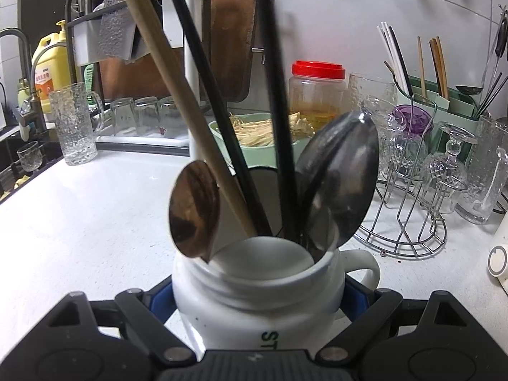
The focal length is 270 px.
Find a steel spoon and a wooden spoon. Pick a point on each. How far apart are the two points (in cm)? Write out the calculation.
Steel spoon: at (338, 185), depth ≈ 7.8 cm
Wooden spoon: at (193, 212), depth ≈ 7.7 cm
Offset in the image plane ≈ 4.5 cm
Depth offset = 7.8 − 7.7 = 0.1 cm
Straight-line distance = √(offset in the image plane² + depth offset²) = √(4.5² + 0.1²) = 4.5 cm
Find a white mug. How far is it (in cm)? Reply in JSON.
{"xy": [252, 307], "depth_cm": 8.1}
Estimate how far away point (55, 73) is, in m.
0.594
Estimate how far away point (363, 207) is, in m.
0.079
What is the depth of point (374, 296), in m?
0.089
